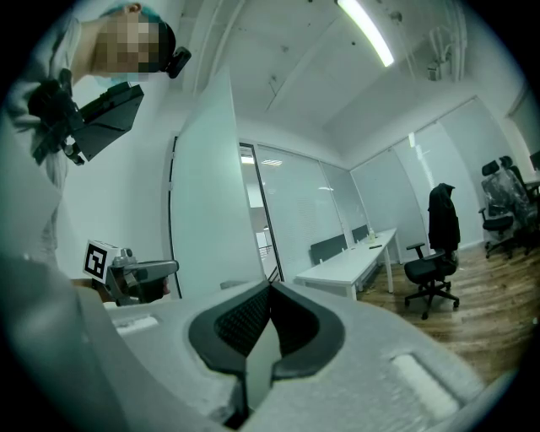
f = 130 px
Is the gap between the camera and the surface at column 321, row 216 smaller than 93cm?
no
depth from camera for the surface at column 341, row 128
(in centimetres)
252.6cm
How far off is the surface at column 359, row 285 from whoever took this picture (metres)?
1.627m
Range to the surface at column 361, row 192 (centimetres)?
248.8cm
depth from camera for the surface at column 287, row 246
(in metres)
1.247m
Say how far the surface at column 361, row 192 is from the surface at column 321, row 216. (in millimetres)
1665mm
